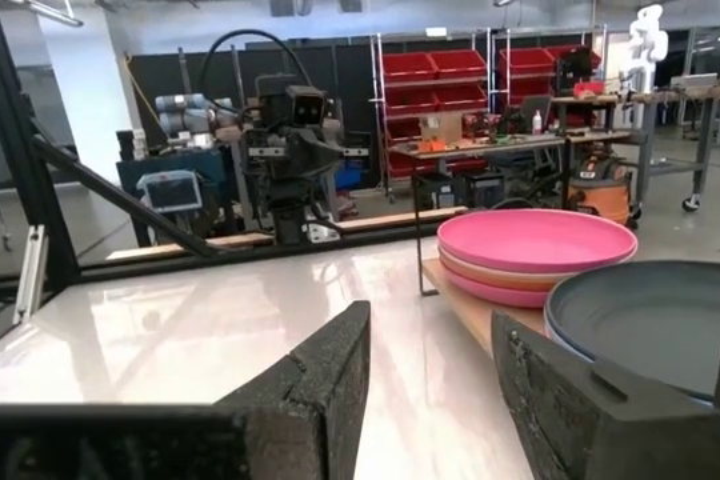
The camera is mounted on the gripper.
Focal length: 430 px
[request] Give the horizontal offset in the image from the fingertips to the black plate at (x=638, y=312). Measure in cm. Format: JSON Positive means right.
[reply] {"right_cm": 18.8}
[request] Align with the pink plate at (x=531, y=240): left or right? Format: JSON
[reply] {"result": "right"}
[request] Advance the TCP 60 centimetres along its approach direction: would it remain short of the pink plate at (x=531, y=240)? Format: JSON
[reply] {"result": false}
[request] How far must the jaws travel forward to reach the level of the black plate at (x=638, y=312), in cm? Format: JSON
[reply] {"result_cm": 19.8}
